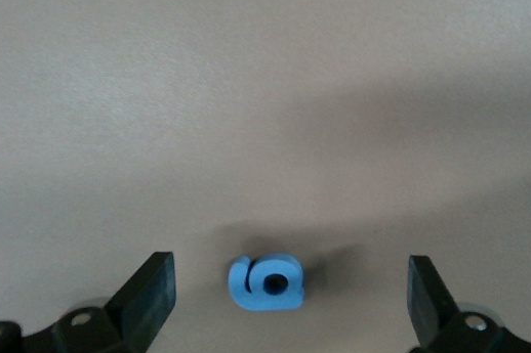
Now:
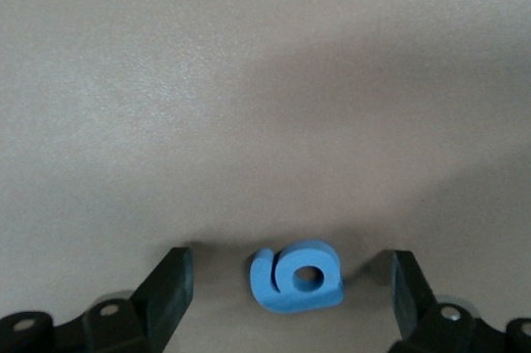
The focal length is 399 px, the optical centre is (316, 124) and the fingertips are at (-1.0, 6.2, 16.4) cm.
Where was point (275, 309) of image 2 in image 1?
[248, 307]
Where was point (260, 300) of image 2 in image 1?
[236, 298]
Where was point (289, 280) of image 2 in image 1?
[260, 284]
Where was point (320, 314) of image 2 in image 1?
[283, 315]
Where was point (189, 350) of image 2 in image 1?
[158, 346]
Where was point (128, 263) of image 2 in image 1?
[107, 265]
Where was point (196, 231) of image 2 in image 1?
[179, 236]
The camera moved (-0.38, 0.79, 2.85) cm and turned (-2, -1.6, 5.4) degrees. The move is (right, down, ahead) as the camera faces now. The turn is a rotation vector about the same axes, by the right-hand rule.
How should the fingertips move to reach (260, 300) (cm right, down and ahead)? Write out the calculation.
Same point in image 1: (236, 298)
Lens distortion: small, but there's too little parallax to triangulate reliably
Estimated depth: about 14.4 cm
Right of the camera = (x - centre x) * depth / focal length = (260 - 316) * 14.4 / 399 = -2.0 cm
Down from the camera = (y - centre y) * depth / focal length = (300 - 124) * 14.4 / 399 = 6.4 cm
From the fingertips = (right, down, depth) - fingertips = (-2.0, 6.4, 14.4) - (-1.0, 6.2, 16.4) = (-1.0, 0.2, -2.0) cm
Would the fingertips close on that exact spot? yes
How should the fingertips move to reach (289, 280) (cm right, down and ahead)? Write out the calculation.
Same point in image 1: (260, 284)
Lens distortion: small
Corrected for the turn = (260, 284) rotated by (2, 1.6, -5.4) degrees = (286, 272)
Disparity in y = 272 - 280 = -8 px, too small to triangulate
Estimated depth: about 14.3 cm
Right of the camera = (x - centre x) * depth / focal length = (289 - 316) * 14.3 / 399 = -1.0 cm
Down from the camera = (y - centre y) * depth / focal length = (280 - 124) * 14.3 / 399 = 5.6 cm
From the fingertips = (right, down, depth) - fingertips = (-1.0, 5.6, 14.3) - (-1.0, 6.2, 16.4) = (0.0, -0.6, -2.1) cm
Would the fingertips close on that exact spot? yes
